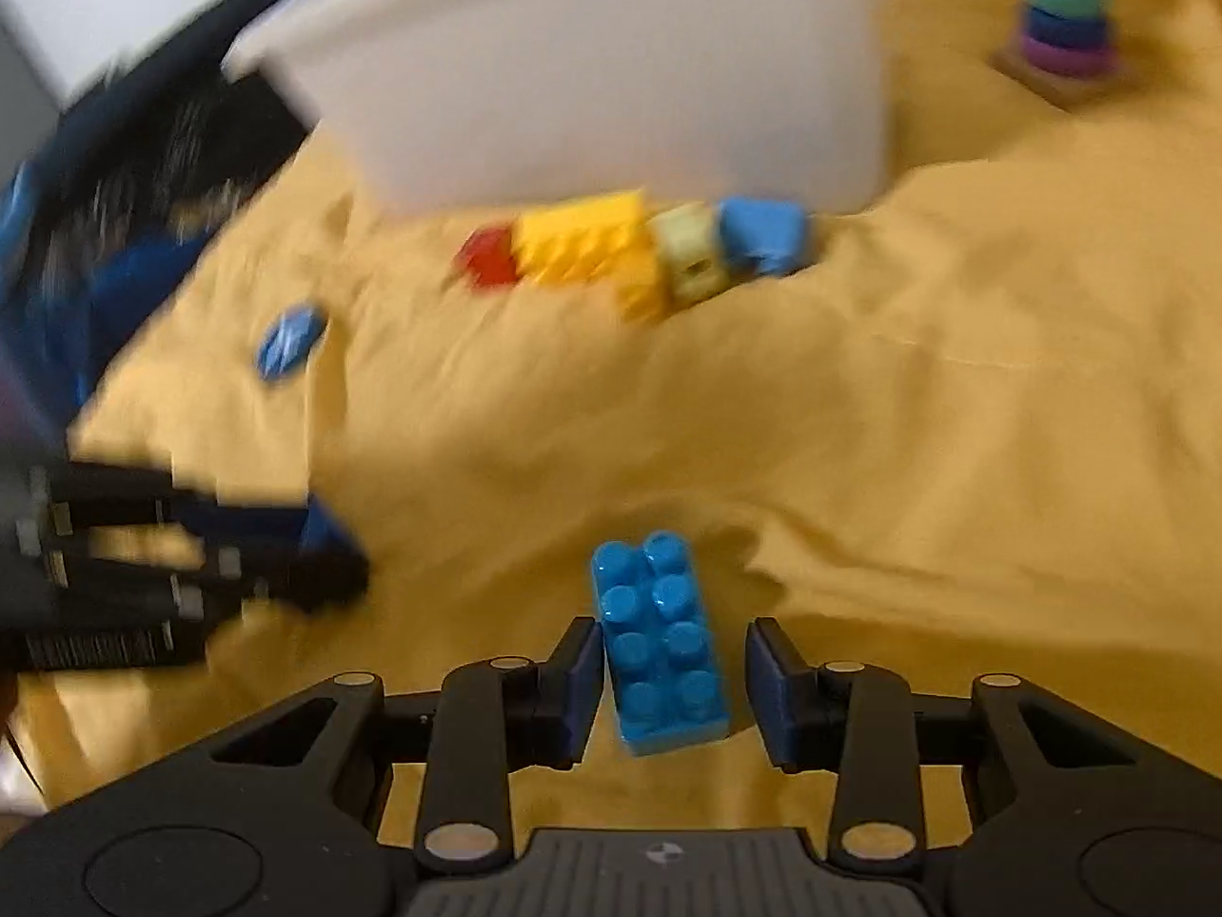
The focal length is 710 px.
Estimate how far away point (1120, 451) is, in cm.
15.4
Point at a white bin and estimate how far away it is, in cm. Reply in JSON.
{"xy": [648, 10], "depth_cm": 18.2}
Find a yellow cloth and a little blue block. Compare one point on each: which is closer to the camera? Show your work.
Yellow cloth: at (1055, 424), depth ≈ 16.3 cm
Little blue block: at (670, 699), depth ≈ 14.1 cm
Compare the depths: 14.1 < 16.3
Closer to the camera: little blue block
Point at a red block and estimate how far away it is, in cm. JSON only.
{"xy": [484, 256], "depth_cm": 25.3}
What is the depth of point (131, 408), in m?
0.32
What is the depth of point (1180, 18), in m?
0.23
